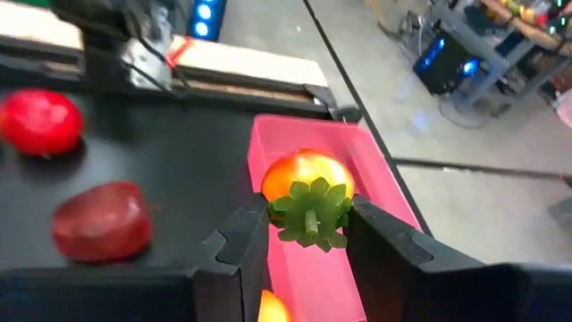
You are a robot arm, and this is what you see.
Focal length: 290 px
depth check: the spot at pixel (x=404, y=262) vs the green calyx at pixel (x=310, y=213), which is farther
That's the green calyx at pixel (x=310, y=213).
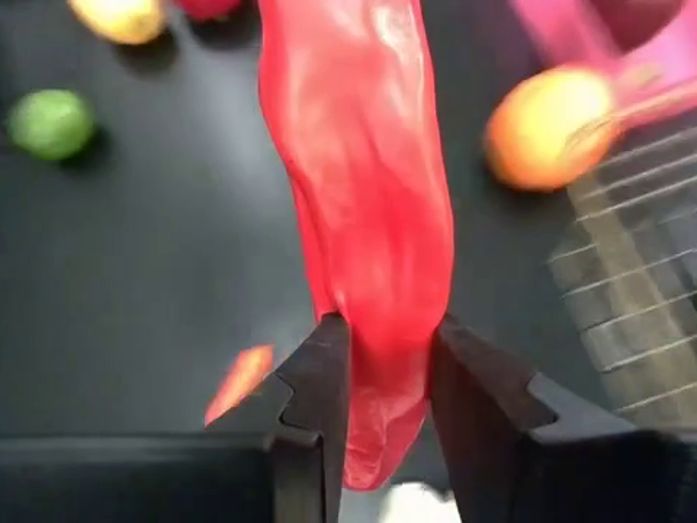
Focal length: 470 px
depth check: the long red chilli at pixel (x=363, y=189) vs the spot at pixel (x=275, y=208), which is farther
That's the spot at pixel (x=275, y=208).
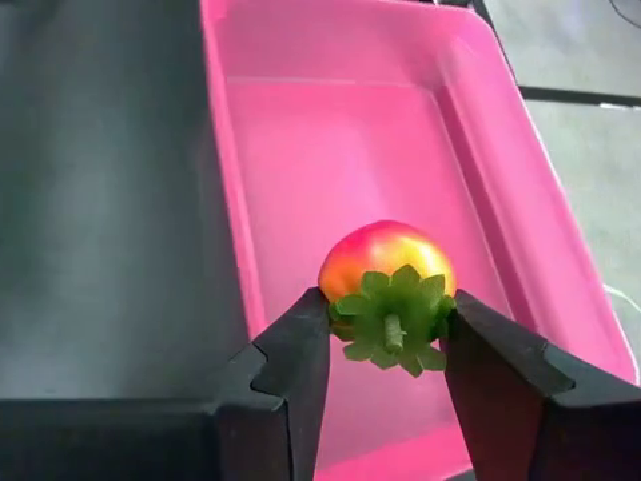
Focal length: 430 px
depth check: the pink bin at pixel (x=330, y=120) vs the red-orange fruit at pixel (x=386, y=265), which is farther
That's the pink bin.
